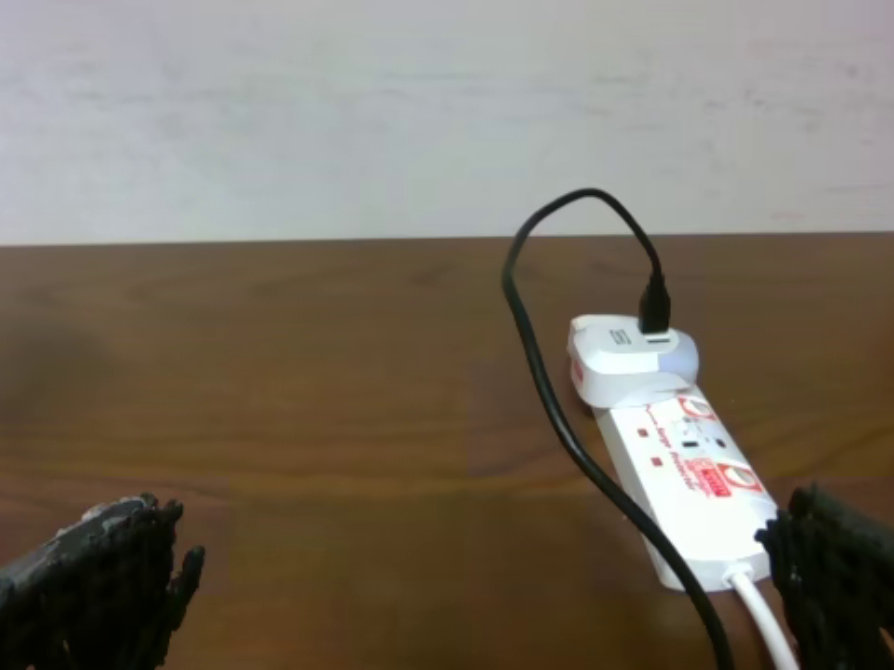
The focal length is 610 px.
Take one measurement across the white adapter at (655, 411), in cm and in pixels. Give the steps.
True size ≈ 15.5 cm
Opposite edges: (608, 317), (738, 573)
Apparent size = √((738 - 608)² + (573 - 317)²) = 287 px
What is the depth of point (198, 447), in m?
0.352
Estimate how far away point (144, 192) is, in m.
0.578
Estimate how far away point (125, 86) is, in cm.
52.8
